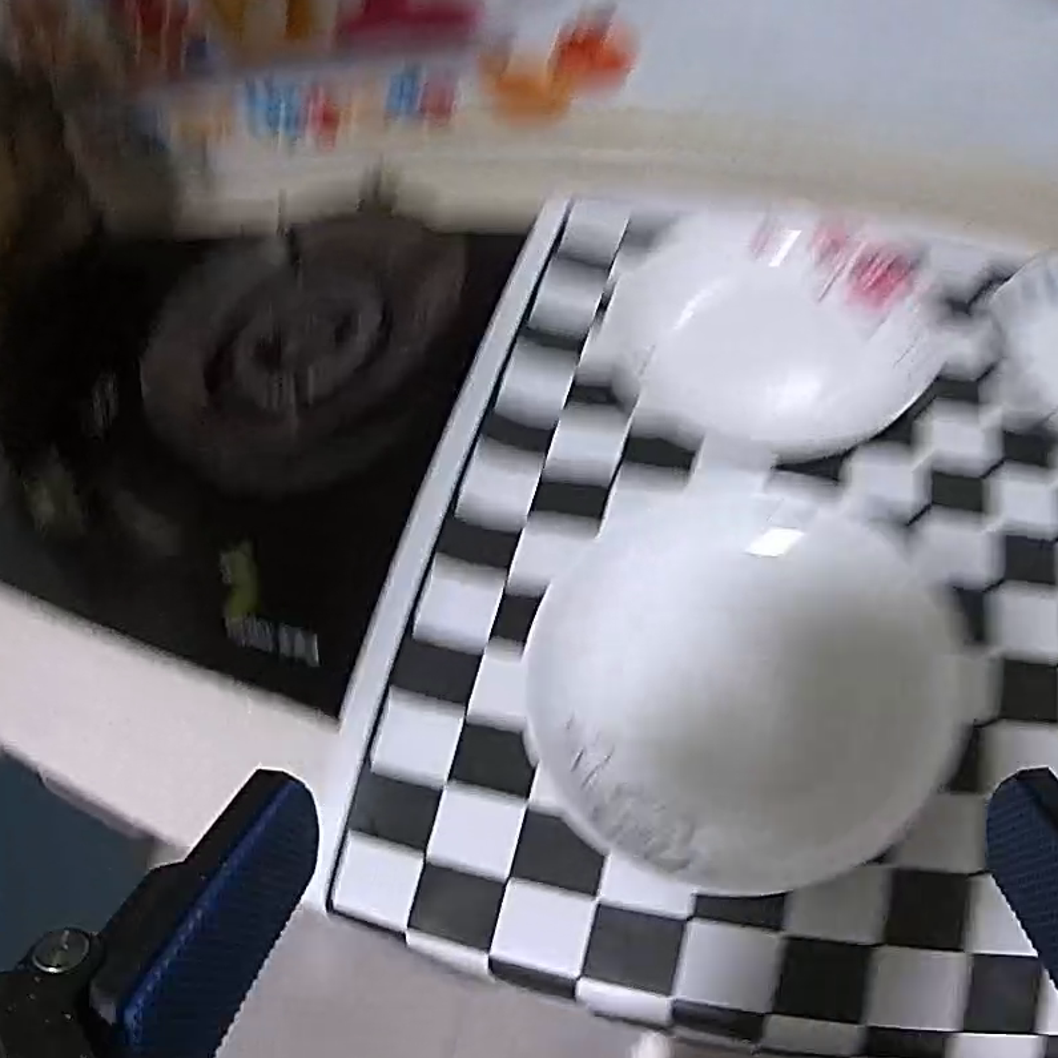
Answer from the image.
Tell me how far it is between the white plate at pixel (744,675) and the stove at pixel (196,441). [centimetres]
approximately 36.1 centimetres

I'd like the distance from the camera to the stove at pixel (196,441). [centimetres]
approximately 45.2 centimetres

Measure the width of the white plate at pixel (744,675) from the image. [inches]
approximately 7.9 inches

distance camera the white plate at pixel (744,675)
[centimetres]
approximately 38.2 centimetres

